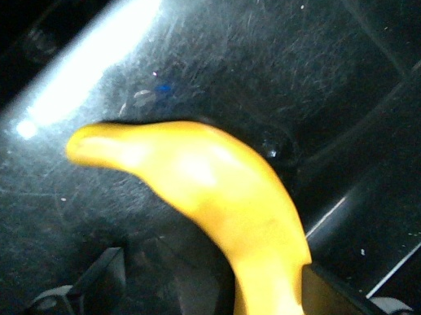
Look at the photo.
Sideways distance, fingertips to the yellow banana seen at (221, 196)? Answer: 0.3 cm right
Is the yellow banana seen at (221, 196) higher or lower than the gripper's aim point in the wrist camera, and by what distance? Answer: 4.1 cm up
